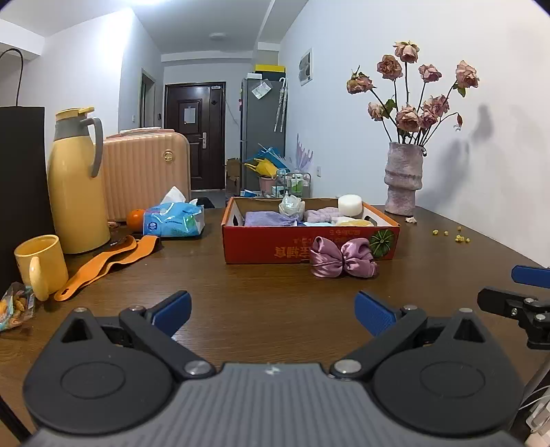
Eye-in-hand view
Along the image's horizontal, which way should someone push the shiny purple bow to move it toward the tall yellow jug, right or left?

left

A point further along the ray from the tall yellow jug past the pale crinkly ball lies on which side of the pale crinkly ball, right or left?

right

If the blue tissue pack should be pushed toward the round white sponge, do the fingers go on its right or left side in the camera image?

left

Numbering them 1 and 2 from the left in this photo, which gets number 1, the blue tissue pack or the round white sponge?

the blue tissue pack

